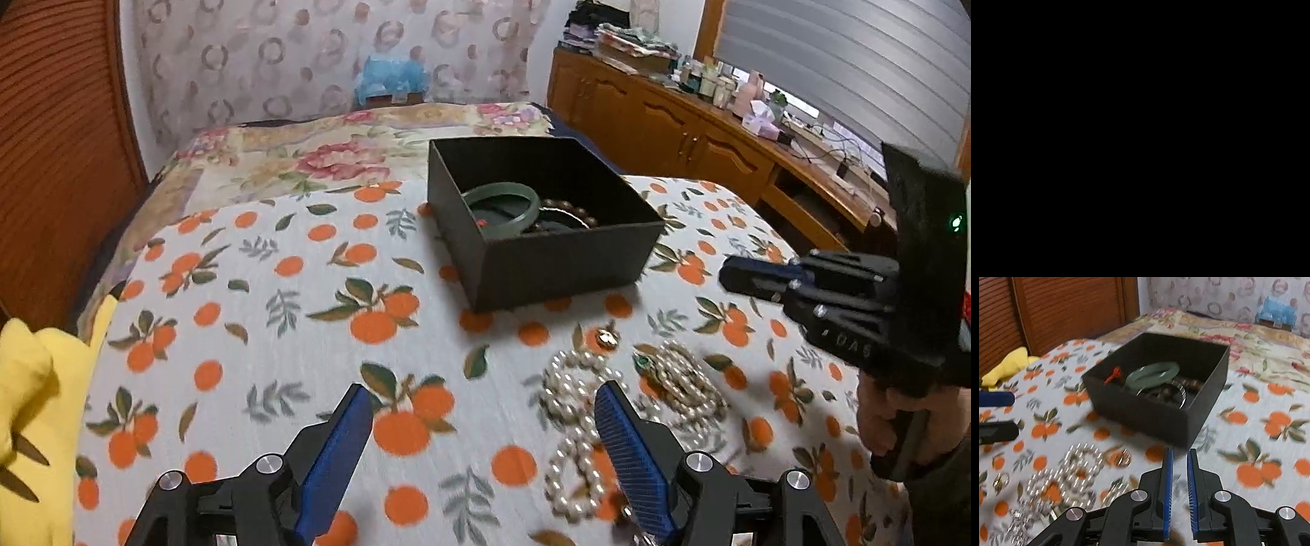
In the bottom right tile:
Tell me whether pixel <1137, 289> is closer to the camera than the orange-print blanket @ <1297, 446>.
no
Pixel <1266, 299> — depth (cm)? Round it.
149 cm
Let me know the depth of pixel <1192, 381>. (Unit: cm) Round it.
25 cm
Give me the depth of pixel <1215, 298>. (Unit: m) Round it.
1.75 m
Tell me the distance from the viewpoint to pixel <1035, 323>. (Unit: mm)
821 mm
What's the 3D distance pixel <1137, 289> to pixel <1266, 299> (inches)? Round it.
54 in
